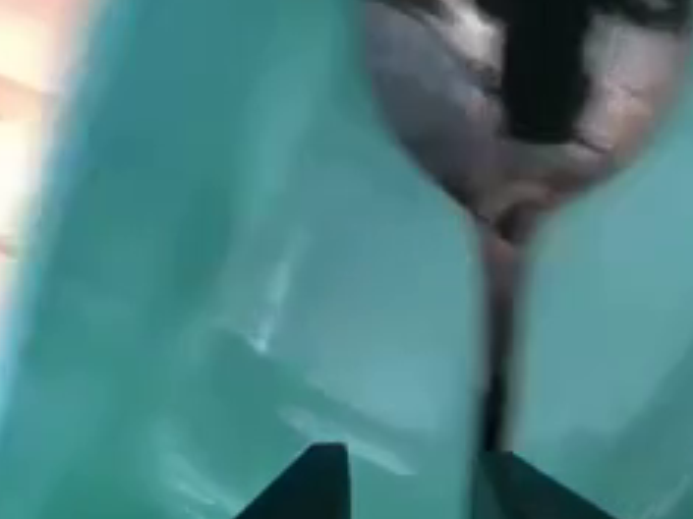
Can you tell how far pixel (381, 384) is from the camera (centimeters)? roughly 15 cm
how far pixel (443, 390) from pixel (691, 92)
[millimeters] roughly 56 mm
